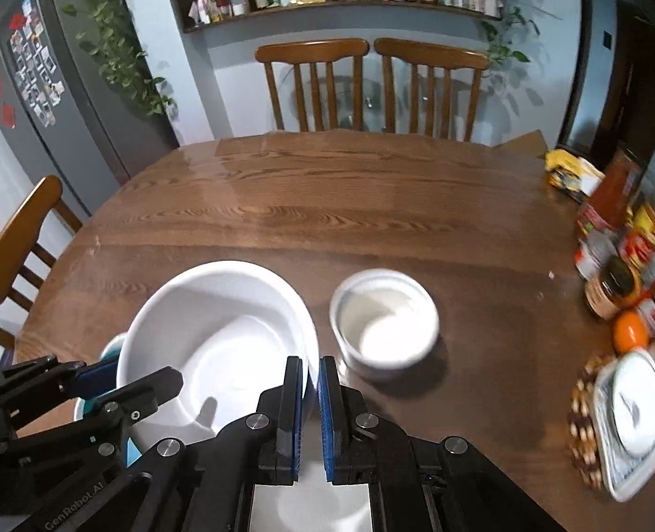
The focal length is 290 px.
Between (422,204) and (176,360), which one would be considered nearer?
(176,360)

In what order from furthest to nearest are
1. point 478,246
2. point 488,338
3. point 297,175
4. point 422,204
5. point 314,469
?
point 297,175 → point 422,204 → point 478,246 → point 488,338 → point 314,469

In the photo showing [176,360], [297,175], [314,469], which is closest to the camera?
[176,360]

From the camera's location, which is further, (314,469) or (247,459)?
(314,469)

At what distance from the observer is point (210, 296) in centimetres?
16.2

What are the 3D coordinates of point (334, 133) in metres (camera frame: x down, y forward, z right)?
(-0.274, 0.556, 0.017)

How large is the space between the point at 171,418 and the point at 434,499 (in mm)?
148

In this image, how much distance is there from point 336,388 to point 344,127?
4.336 feet

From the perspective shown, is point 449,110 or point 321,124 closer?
point 449,110

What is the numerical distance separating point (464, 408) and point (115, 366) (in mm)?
280

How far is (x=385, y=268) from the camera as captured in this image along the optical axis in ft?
1.089

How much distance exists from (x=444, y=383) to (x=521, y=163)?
495 millimetres

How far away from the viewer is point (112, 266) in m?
0.379

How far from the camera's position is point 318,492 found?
18.3cm

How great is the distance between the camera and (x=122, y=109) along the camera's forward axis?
0.926m

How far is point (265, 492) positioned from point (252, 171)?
480 mm

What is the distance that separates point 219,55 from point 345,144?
1126 mm

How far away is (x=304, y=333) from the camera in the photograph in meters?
0.125

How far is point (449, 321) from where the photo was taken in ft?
0.929

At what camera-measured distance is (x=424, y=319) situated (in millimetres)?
234

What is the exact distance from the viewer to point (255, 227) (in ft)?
1.292

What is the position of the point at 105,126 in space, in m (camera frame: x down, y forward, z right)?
(-0.634, 0.867, -0.929)

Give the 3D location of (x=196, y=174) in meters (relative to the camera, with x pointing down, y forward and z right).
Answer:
(-0.188, 0.515, -0.256)
